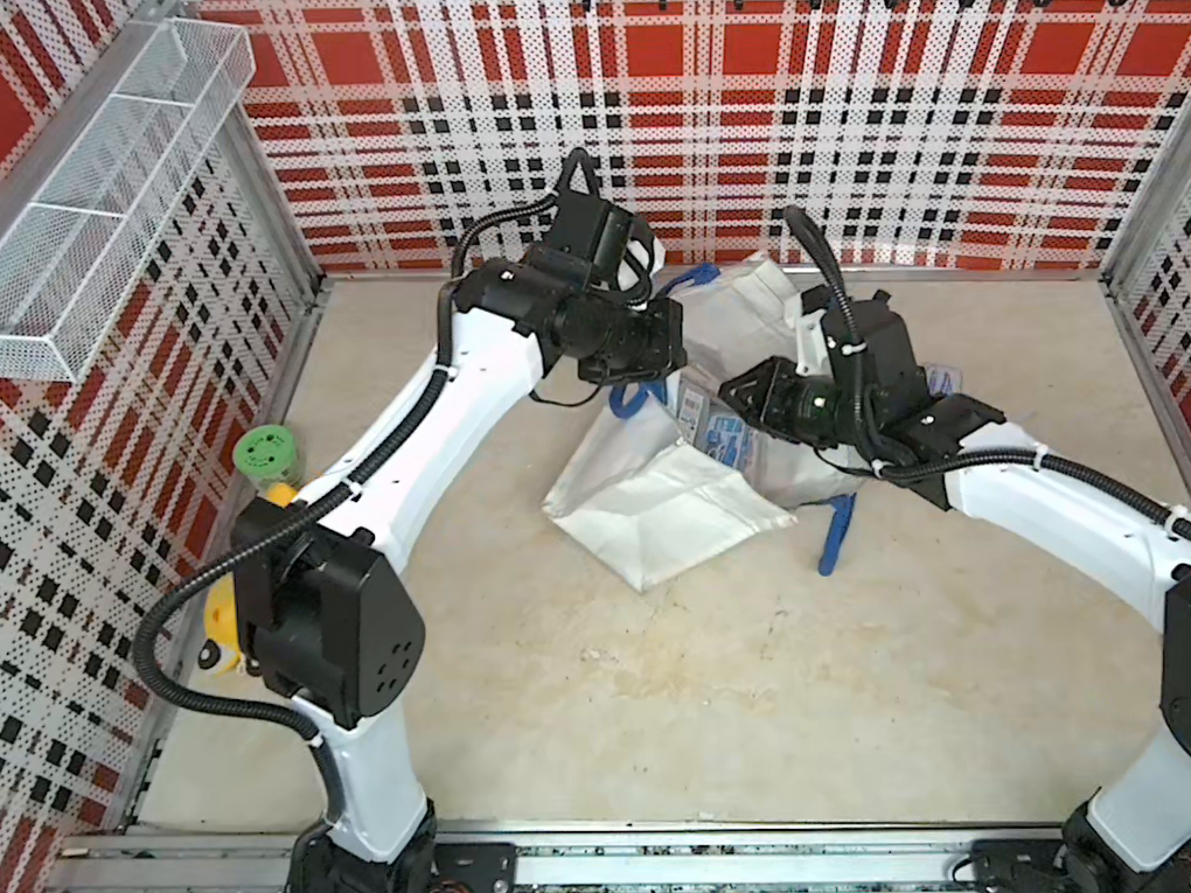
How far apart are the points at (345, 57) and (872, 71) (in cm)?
62.8
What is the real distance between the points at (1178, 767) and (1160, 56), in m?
0.81
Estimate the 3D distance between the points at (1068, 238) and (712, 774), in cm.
88.5
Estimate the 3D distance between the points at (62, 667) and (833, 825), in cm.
72.5
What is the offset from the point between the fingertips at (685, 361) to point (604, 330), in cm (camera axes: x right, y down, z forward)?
-6.7, -2.5, -14.6
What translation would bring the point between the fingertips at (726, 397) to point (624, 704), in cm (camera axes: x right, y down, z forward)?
-10.3, 30.8, 0.0
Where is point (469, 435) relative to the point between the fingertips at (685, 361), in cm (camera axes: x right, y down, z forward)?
-14.1, 4.7, -29.2
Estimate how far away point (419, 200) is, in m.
1.19
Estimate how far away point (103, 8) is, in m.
0.85
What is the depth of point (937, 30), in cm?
99.4
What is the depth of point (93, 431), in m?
0.83
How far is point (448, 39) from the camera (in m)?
0.99
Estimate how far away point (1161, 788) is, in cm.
56.7
